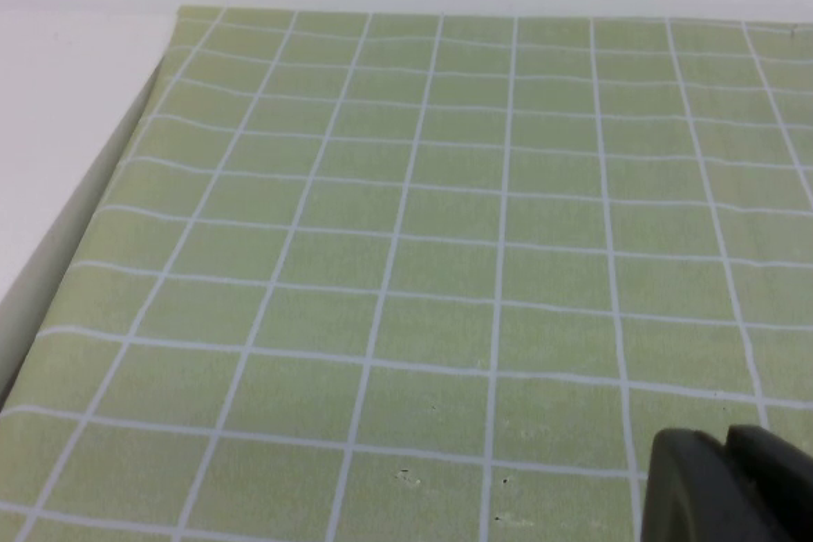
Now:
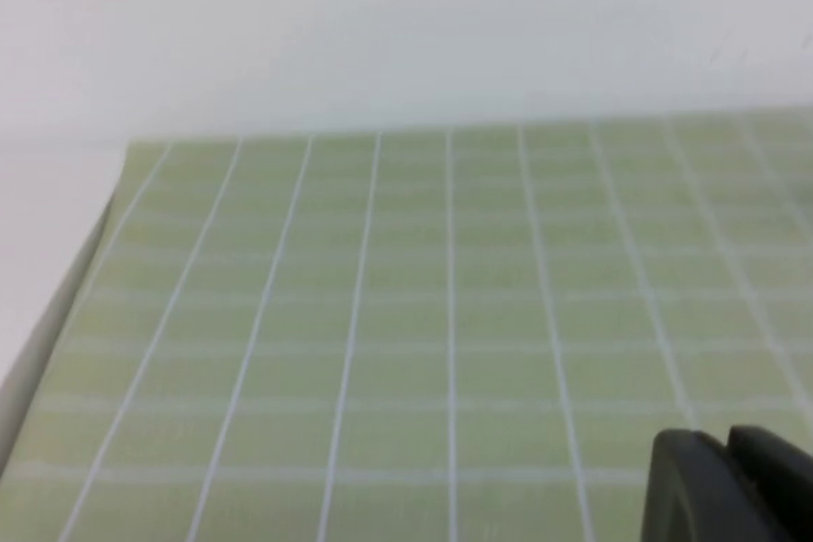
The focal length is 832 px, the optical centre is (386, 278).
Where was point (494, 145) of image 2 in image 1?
[563, 37]
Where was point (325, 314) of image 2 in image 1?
[372, 200]
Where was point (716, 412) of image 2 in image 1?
[774, 333]
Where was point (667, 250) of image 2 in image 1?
[738, 162]
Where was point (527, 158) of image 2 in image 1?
[597, 53]
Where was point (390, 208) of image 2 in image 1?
[447, 95]
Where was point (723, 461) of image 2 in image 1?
on the gripper
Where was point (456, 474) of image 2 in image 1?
[497, 373]
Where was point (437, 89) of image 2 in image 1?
out of view
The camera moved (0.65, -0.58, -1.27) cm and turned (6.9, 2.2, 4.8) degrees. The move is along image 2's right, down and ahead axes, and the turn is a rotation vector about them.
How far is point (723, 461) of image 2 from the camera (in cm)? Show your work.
Match in image 1: it moves with the camera, so can't triangulate
Depth ≈ 9.9 cm
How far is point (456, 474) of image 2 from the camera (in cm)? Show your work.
Match in image 1: (497, 373)
Lens distortion: small
Corrected for the turn = (497, 373) rotated by (-6.9, -2.2, -4.8) degrees = (478, 467)
Shift in x = 478 - 456 = 22 px
Pixels from centre = 478 - 386 = 92 px
Depth = (focal length * move right - pixels from centre * move ahead) / shift = (832 * 0.65 - 92 * (-1.27)) / 22 = (540.8 - (-116.84)) / 22 = 657.64 / 22 = 29.9 cm
